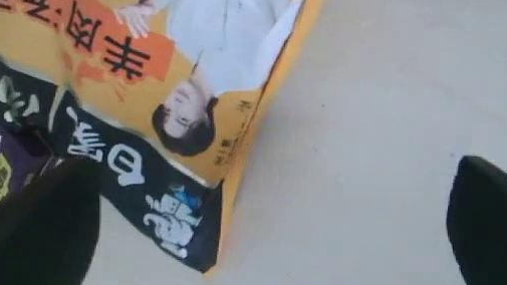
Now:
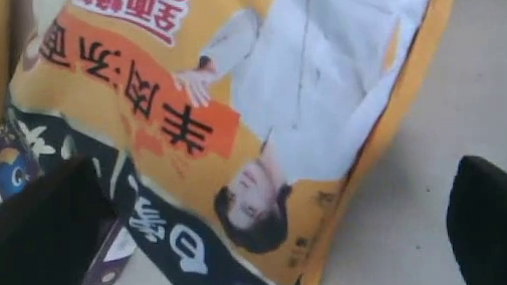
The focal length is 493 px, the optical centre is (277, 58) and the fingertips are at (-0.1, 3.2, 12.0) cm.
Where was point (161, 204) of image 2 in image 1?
[101, 126]
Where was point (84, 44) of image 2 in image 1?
out of view
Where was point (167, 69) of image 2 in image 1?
[109, 6]
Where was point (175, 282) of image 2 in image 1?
[112, 198]
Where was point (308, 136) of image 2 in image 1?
[232, 56]
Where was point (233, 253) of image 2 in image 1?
[168, 159]
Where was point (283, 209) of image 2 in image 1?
[211, 117]
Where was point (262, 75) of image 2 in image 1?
[194, 8]
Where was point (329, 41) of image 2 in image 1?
out of view
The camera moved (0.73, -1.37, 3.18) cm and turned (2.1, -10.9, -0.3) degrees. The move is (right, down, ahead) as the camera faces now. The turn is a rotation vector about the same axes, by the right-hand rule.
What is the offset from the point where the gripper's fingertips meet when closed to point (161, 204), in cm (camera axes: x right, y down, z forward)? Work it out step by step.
Same point in image 1: (101, 126)
Lens distortion: small
Corrected for the turn = (101, 126) rotated by (-2.1, 10.9, 0.3) degrees = (200, 140)
Disparity in y = 140 - 204 = -64 px
Pixels from centre = 140 - 58 = 82 px
Depth = (focal length * move down - pixels from centre * move ahead) / disparity = (493 * (-1.37) - 82 * 3.18) / (-64) = (-675.41 - 260.76) / (-64) = -936.17 / (-64) = 14.6 cm
Right of the camera = (x - centre x) * depth / focal length = (161 - 277) * 14.6 / 493 = -3.4 cm
Down from the camera = (y - centre y) * depth / focal length = (204 - 58) * 14.6 / 493 = 4.3 cm
From the fingertips = (right, down, depth) - fingertips = (-3.4, 4.3, 14.6) - (-0.1, 3.2, 12.0) = (-3.3, 1.1, 2.6) cm
Between the fingers? no
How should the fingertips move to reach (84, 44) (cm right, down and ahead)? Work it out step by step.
Same point in image 1: out of view, so can't triangulate
Depth ≈ 15.0 cm
Right of the camera = (x - centre x) * depth / focal length = (84 - 277) * 15.0 / 493 = -5.9 cm
Down from the camera = (y - centre y) * depth / focal length = (44 - 58) * 15.0 / 493 = -0.4 cm
From the fingertips = (right, down, depth) - fingertips = (-5.9, -0.4, 15.0) - (-0.1, 3.2, 12.0) = (-5.8, -3.6, 3.0) cm
Between the fingers? no
